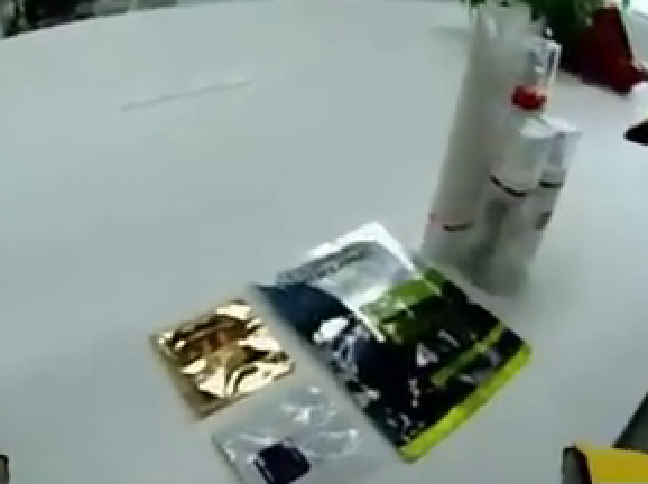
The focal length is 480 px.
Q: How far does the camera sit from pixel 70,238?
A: 12.9 in.
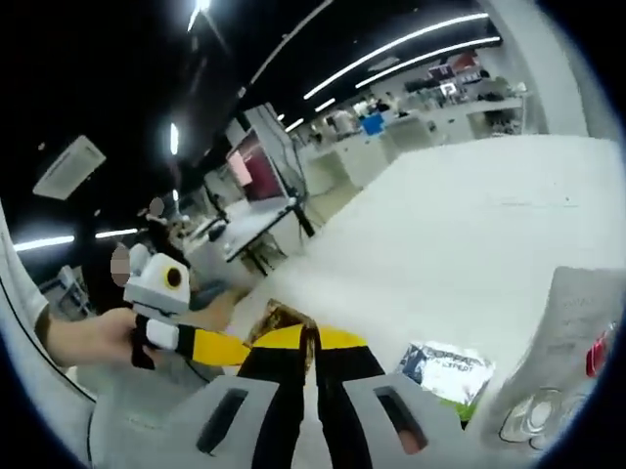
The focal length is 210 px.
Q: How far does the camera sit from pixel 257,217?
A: 25.5 in.
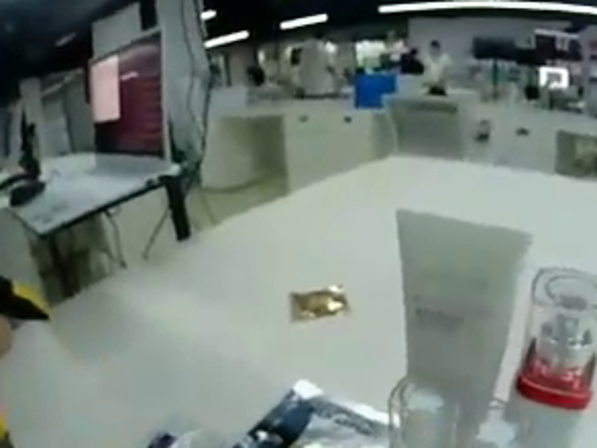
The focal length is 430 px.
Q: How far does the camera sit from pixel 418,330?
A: 7.6 in.
